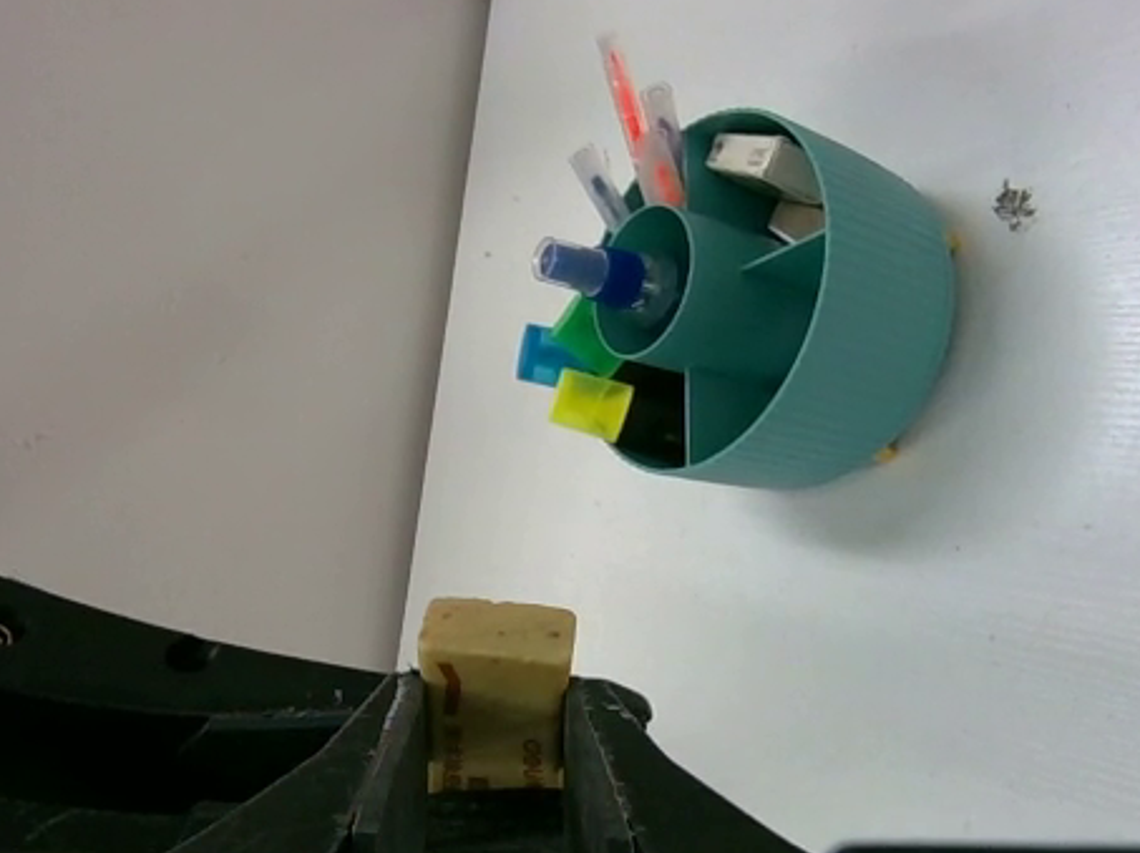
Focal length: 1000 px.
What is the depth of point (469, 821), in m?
0.149
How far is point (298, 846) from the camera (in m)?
0.083
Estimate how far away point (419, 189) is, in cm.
80.5
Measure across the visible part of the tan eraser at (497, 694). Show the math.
Real size ≈ 2.9 cm
Edge pixels: (497, 605), (497, 788)
Size in the image = 788 - 605 = 183 px
